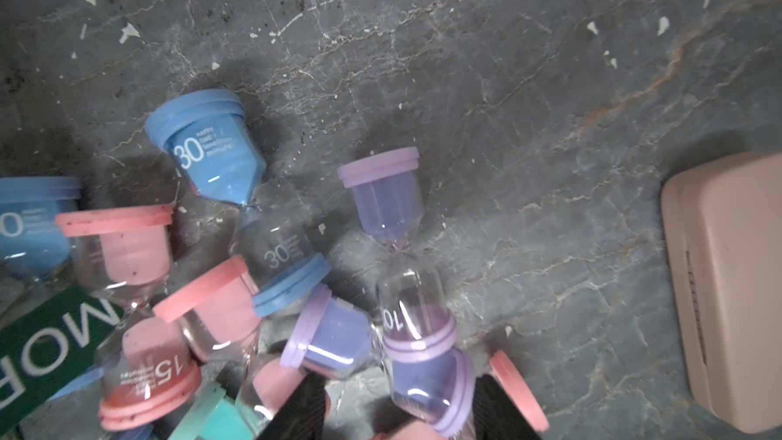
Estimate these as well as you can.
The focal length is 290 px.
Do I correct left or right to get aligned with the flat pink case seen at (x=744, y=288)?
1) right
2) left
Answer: 1
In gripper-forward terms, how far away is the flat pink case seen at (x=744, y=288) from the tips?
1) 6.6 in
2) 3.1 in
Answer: 2
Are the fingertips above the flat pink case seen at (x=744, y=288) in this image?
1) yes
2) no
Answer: 2
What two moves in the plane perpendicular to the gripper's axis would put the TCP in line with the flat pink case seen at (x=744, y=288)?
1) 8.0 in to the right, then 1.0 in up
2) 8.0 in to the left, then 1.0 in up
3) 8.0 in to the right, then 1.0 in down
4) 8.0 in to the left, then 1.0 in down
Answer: 3
